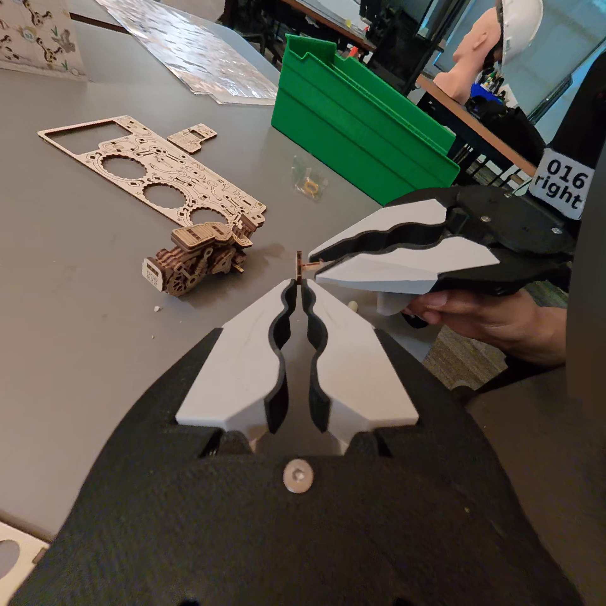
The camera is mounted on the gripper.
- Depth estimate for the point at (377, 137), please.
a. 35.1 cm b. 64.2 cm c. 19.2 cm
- a. 35.1 cm
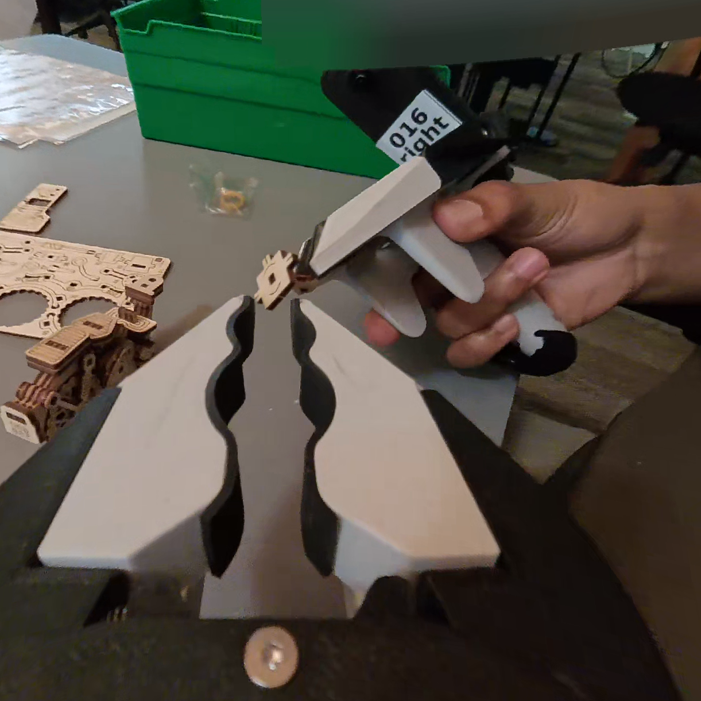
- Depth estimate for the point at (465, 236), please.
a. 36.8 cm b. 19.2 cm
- b. 19.2 cm
